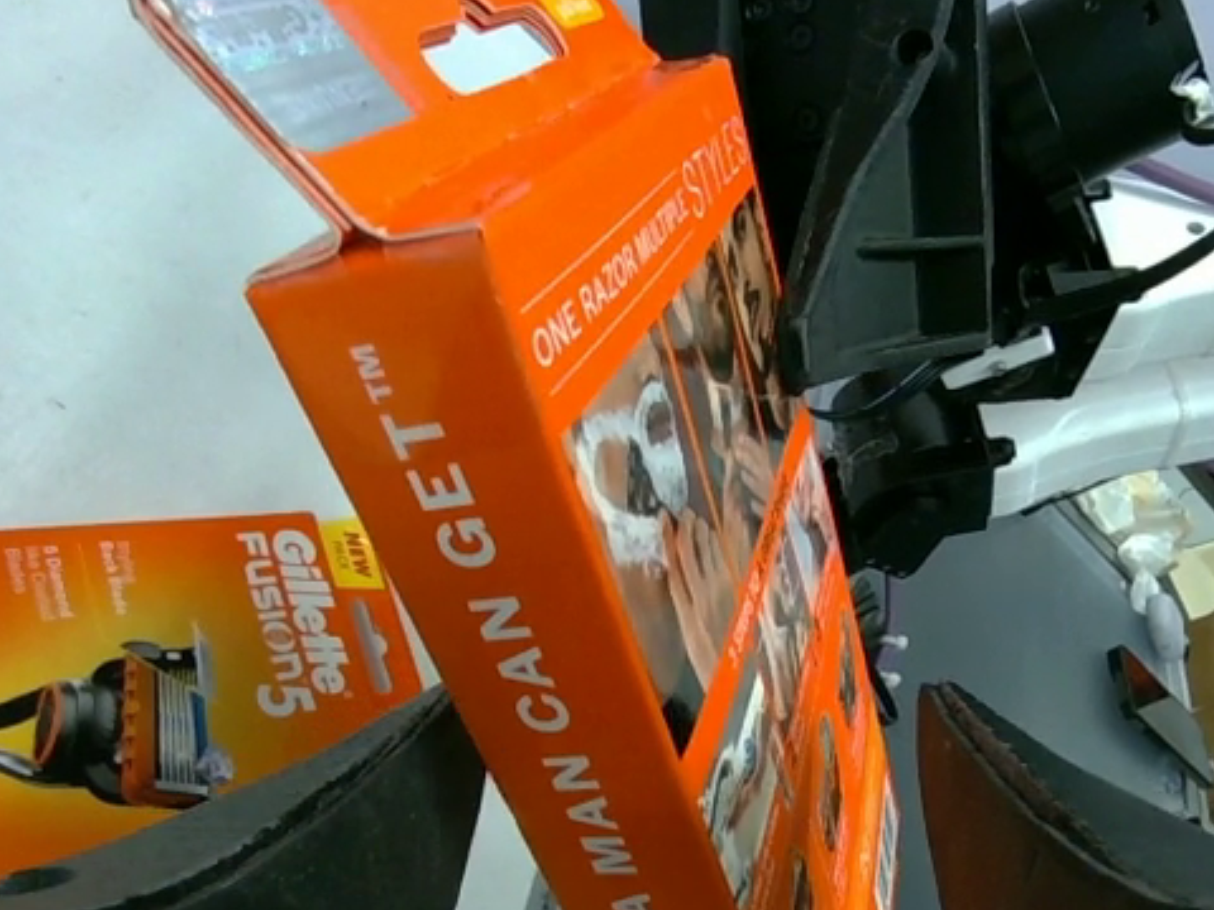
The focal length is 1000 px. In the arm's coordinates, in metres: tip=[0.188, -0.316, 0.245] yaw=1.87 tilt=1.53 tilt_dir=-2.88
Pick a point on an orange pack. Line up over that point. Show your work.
Orange pack: at (522, 342)
Spot straight below the gripper: (705, 697)
Error right in the image: about -0.060 m
Error up in the image: about -0.008 m (measured in the arm's xy plane; from this camera angle, the point appears above the landing spot)
Image right, in the arm's axes = (cos(yaw), sin(yaw)) = (cos(1.87), sin(1.87)) = (-0.295, 0.956)
Image up, in the arm's axes = (-sin(yaw), cos(yaw)) = (-0.956, -0.295)
Move = error right * image right + error up * image up = -0.060 * (-0.295, 0.956) + (-0.008) * (-0.956, -0.295) = (0.025, -0.055) m
New position = tip + move = (0.188, -0.316) + (0.025, -0.055) = (0.213, -0.371) m
Distance to move = sqrt(0.025^2 + (-0.055)^2) = 0.060 m
Lined up to begin with (within 0.02 m)? 0.060 >= 0.02, so no
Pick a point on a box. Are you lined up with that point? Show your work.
Box: at (132, 671)
Spot straight below the gripper: (705, 697)
Error right in the image: about -0.047 m
Error up in the image: about 0.070 m
Image right, in the arm's axes = (cos(yaw), sin(yaw)) = (cos(1.87), sin(1.87)) = (-0.295, 0.956)
Image up, in the arm's axes = (-sin(yaw), cos(yaw)) = (-0.956, -0.295)
Move = error right * image right + error up * image up = -0.047 * (-0.295, 0.956) + 0.070 * (-0.956, -0.295) = (-0.053, -0.066) m
New position = tip + move = (0.188, -0.316) + (-0.053, -0.066) = (0.135, -0.382) m
Distance to move = sqrt((-0.053)^2 + (-0.066)^2) = 0.085 m
Lined up (within 0.02 m)? 0.085 >= 0.02, so no
